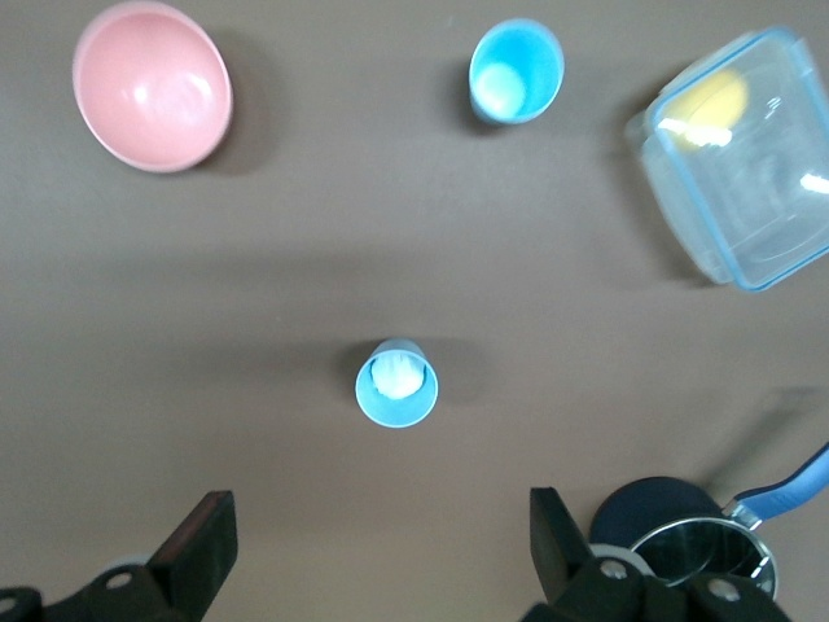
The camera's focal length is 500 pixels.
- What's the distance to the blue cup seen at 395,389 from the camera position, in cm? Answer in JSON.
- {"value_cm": 52.6}
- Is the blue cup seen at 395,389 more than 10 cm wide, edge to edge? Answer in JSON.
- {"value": false}
